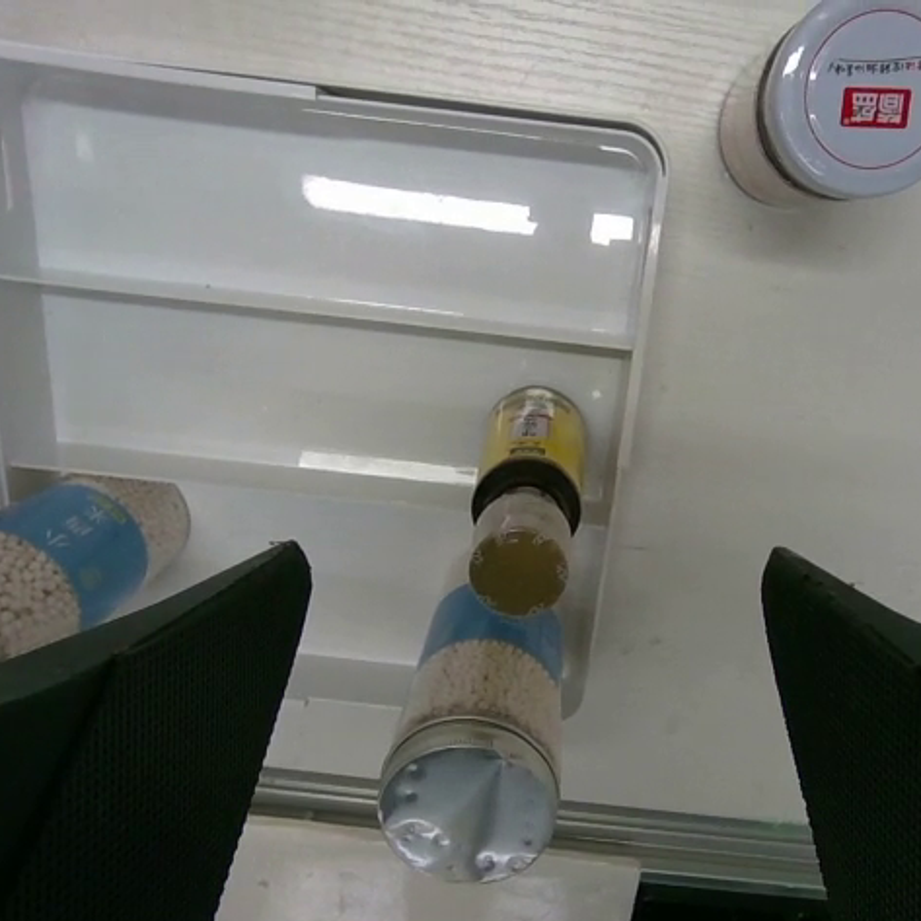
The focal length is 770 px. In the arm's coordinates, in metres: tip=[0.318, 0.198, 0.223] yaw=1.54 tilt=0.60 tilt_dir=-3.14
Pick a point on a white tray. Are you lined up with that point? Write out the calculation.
White tray: pixel (256, 293)
Where the gripper would land if lowered vertically: (561, 398)
Error right in the picture ≈ -0.134 m
Error up in the picture ≈ 0.042 m
Picture right, in the arm's axes = (cos(yaw), sin(yaw)) = (cos(1.54), sin(1.54)) = (0.031, 1.000)
Picture up, in the arm's axes = (-sin(yaw), cos(yaw)) = (-1.000, 0.031)
Move = error right · picture right + error up · picture up = -0.134 · (0.031, 1.000) + 0.042 · (-1.000, 0.031) = (-0.046, -0.133) m
Goal = tip + move = (0.318, 0.198) + (-0.046, -0.133) = (0.272, 0.065) m
Distance to move = √((-0.046)² + (-0.133)²) = 0.141 m
Lined up (within 0.02 m)? 0.141 ≥ 0.02, so no
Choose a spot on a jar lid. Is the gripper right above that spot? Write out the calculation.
Jar lid: pixel (869, 82)
Where the gripper would land if lowered vertically: (561, 398)
Error right in the picture ≈ 0.096 m
Error up in the picture ≈ 0.109 m
Picture right, in the arm's axes = (cos(yaw), sin(yaw)) = (cos(1.54), sin(1.54)) = (0.031, 1.000)
Picture up, in the arm's axes = (-sin(yaw), cos(yaw)) = (-1.000, 0.031)
Move = error right · picture right + error up · picture up = 0.096 · (0.031, 1.000) + 0.109 · (-1.000, 0.031) = (-0.106, 0.099) m
Goal = tip + move = (0.318, 0.198) + (-0.106, 0.099) = (0.212, 0.297) m
Distance to move = √((-0.106)² + 0.099²) = 0.145 m
Lined up (within 0.02 m)? 0.145 ≥ 0.02, so no
